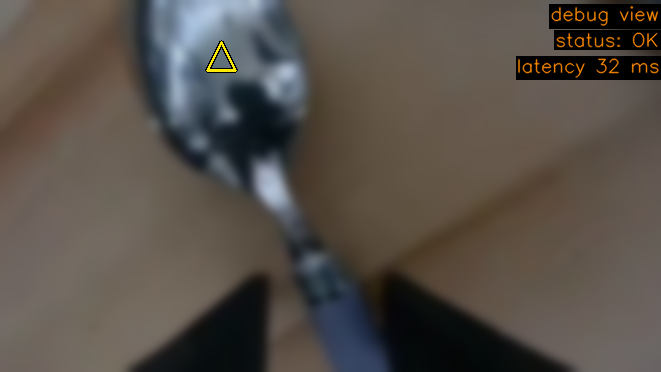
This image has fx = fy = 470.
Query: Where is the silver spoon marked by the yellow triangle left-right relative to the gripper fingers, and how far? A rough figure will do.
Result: 2 cm to the left
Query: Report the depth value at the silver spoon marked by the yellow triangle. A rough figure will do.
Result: Roughly 8 cm
